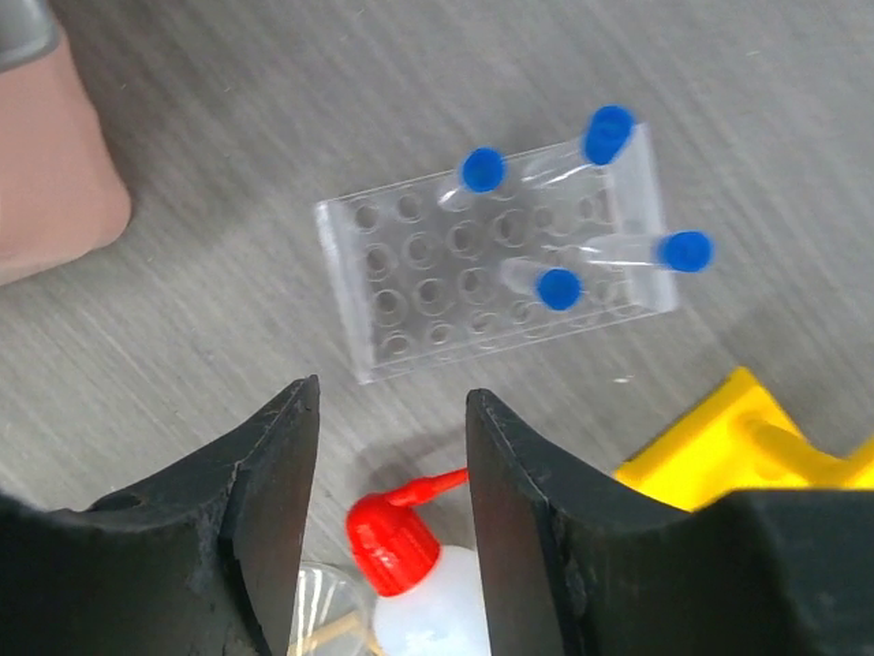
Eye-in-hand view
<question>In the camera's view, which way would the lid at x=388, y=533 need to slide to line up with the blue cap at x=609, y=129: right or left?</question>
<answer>right</answer>
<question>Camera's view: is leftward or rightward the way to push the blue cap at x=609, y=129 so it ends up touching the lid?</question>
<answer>leftward</answer>
